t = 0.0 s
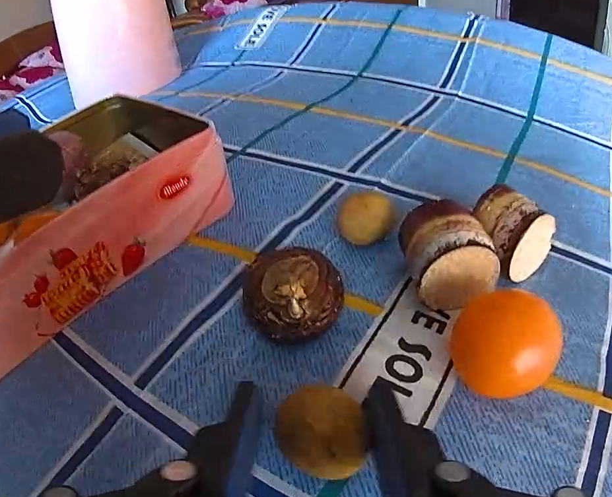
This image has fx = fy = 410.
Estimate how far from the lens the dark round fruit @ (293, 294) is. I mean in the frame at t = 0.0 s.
The dark round fruit @ (293, 294) has a depth from the camera of 13.4 centimetres.
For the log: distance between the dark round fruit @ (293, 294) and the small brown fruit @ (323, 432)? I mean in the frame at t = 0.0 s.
Between the dark round fruit @ (293, 294) and the small brown fruit @ (323, 432), the distance is 5.0 centimetres.
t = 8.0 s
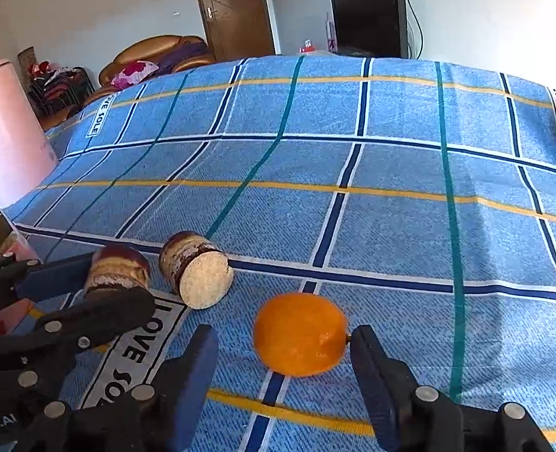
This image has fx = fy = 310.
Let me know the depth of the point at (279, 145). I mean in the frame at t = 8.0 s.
Seen from the camera, the point at (279, 145) lies at a depth of 28.8 centimetres.
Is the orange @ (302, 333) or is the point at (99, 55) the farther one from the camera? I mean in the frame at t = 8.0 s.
As for the orange @ (302, 333) and the point at (99, 55), the farther away is the point at (99, 55).
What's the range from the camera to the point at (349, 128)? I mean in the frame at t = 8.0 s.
Judging by eye, the point at (349, 128) is 28.1 centimetres from the camera.
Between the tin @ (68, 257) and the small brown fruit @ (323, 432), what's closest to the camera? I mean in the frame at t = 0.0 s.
Comparing the tin @ (68, 257) with the small brown fruit @ (323, 432), the nearer to the camera is the small brown fruit.
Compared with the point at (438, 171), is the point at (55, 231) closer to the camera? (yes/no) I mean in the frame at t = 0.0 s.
yes
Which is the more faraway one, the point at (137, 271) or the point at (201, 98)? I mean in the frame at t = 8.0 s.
Of the point at (137, 271) and the point at (201, 98), the more distant from the viewpoint is the point at (201, 98).
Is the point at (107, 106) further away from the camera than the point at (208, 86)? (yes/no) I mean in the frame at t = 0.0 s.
no
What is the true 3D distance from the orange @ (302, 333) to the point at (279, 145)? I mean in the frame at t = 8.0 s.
The 3D distance between the orange @ (302, 333) and the point at (279, 145) comes to 21.0 centimetres.
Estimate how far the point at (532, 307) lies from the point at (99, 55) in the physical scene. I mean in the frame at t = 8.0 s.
The point at (99, 55) and the point at (532, 307) sit about 454.8 centimetres from each other.
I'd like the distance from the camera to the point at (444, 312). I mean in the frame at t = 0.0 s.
The point at (444, 312) is at a depth of 15.0 centimetres.
